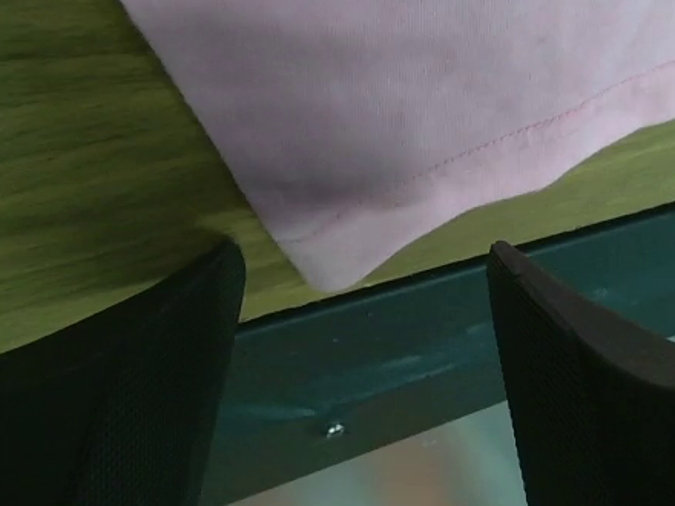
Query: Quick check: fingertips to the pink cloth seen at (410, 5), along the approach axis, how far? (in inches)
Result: 0.8 inches.
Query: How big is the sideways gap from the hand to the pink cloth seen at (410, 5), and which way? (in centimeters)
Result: Right 1.1 centimeters.
